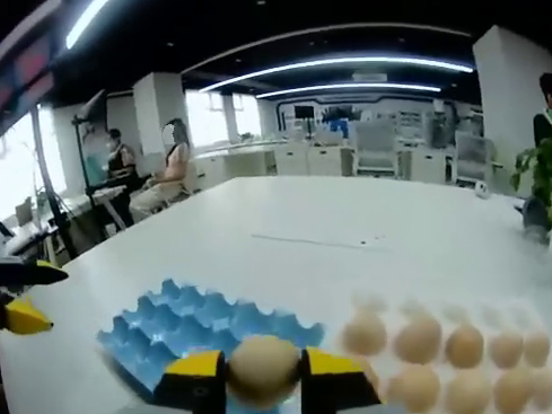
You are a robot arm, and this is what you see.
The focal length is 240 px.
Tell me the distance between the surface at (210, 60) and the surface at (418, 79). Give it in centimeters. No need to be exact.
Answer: Close to 495 centimeters.
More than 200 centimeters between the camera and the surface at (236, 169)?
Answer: yes
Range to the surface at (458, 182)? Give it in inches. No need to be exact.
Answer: Maybe 76 inches.
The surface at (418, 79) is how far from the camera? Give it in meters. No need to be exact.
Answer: The camera is 4.69 meters from the surface at (418, 79).
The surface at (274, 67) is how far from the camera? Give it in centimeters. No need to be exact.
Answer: It's about 455 centimeters away.
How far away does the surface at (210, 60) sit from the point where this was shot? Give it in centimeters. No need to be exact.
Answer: It's roughly 374 centimeters from the lens.
